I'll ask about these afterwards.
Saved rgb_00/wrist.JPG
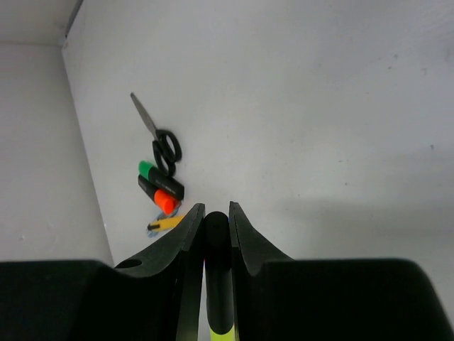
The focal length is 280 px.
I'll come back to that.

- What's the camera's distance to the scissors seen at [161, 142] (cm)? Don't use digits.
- Thirty-nine centimetres.
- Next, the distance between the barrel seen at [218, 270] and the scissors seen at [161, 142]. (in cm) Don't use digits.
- Twenty-nine centimetres.
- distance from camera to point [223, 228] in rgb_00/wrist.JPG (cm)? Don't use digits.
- Thirteen centimetres.
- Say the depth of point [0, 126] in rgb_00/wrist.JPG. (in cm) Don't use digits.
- Sixty-four centimetres.
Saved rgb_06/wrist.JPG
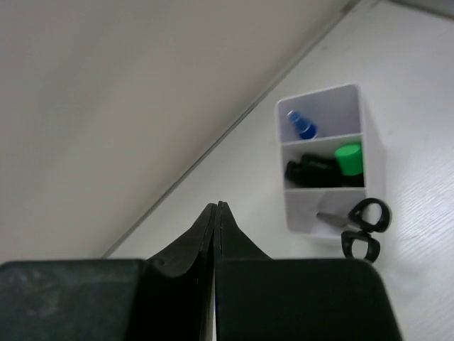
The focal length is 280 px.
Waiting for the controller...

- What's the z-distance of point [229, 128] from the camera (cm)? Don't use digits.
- Fifty-eight centimetres.
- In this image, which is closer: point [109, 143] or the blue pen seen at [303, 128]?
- The blue pen seen at [303, 128].
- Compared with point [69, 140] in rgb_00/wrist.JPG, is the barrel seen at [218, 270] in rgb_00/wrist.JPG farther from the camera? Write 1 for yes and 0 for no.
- 0
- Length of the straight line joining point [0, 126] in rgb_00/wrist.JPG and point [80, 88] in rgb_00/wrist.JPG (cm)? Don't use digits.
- Twenty-one centimetres.
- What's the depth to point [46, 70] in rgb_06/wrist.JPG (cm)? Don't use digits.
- Thirty-eight centimetres.
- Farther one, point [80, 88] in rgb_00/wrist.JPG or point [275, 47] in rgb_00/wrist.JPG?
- Point [80, 88] in rgb_00/wrist.JPG.
